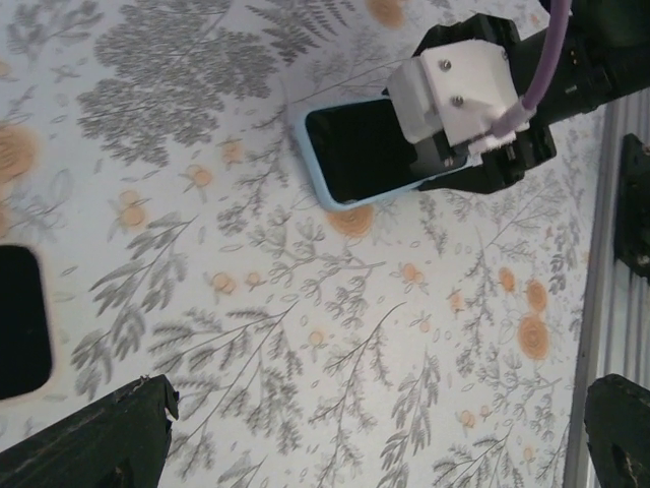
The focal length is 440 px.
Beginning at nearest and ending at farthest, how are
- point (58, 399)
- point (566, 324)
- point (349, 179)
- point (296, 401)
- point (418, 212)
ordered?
1. point (58, 399)
2. point (296, 401)
3. point (349, 179)
4. point (418, 212)
5. point (566, 324)

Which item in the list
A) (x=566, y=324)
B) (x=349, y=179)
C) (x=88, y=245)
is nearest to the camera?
(x=88, y=245)

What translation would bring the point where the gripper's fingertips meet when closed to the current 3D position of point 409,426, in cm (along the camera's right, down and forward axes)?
(4.7, 9.0, 20.1)

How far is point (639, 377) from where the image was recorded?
416 millimetres

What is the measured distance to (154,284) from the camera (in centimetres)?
25.3

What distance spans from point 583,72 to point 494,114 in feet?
0.20

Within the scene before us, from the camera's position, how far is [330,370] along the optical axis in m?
0.28

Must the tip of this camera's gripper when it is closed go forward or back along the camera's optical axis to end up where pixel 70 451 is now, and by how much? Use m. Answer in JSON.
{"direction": "back", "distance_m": 0.025}

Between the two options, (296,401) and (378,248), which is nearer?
(296,401)

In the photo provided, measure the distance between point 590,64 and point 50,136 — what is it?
0.30 m

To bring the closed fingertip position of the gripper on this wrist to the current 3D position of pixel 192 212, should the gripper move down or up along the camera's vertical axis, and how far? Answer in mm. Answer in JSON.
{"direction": "up", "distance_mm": 53}

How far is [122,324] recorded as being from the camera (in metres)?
0.24

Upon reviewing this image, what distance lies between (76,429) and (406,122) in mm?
213

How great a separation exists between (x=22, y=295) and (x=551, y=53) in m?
0.26

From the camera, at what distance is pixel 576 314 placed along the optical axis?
40.8cm

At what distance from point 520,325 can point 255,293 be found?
23.6cm

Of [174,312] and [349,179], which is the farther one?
[349,179]

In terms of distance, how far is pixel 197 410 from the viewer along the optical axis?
9.61 inches

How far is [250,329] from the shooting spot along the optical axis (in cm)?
26.9

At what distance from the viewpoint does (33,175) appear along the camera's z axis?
0.797 ft

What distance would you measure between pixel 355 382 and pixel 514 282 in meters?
0.18

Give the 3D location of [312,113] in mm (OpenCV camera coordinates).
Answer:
(-8, -92, 313)

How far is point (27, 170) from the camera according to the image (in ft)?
0.80

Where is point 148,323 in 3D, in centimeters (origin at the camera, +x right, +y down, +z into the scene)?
(-9.4, 4.3, 24.6)

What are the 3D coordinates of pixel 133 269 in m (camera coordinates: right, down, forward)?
(-0.104, 0.014, 0.251)

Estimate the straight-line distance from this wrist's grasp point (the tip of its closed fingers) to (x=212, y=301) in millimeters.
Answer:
185

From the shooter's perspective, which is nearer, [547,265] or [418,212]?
[418,212]
